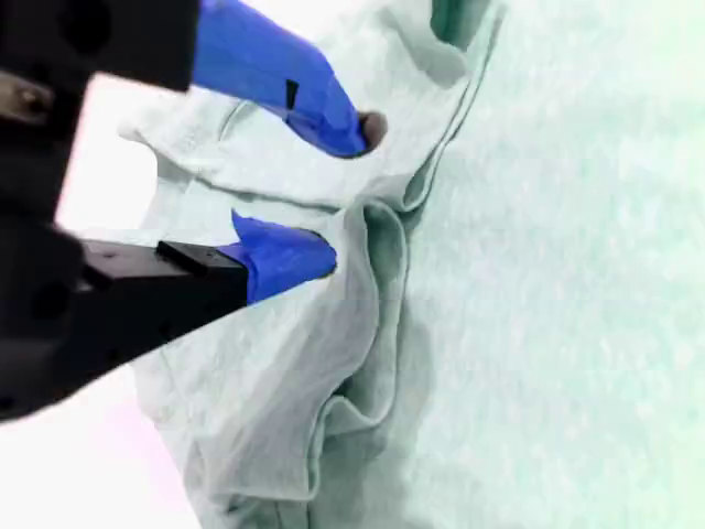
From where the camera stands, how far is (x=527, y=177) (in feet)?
0.445

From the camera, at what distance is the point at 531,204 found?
0.132 m

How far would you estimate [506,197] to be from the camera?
13.8 cm

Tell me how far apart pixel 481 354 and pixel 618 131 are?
7.4 cm

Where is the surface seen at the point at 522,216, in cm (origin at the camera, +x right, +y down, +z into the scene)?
(5.1, -1.7, 13.3)

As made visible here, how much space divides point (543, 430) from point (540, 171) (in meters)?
0.076

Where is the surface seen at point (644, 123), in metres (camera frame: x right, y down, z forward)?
(0.080, -0.040, 0.118)

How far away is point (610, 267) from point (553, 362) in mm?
29

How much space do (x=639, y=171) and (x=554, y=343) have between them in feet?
0.168

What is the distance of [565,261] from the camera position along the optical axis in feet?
0.394

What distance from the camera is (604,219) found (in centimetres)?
11.7

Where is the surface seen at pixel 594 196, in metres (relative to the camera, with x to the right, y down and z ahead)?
(0.067, -0.021, 0.121)

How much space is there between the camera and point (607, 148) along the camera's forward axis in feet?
0.402

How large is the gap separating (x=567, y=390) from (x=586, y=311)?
21 millimetres

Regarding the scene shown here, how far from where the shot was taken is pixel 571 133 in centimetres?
13.1

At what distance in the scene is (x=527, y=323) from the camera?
122 mm

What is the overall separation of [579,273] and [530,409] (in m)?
0.039

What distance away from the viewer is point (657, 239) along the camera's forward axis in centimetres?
10.7
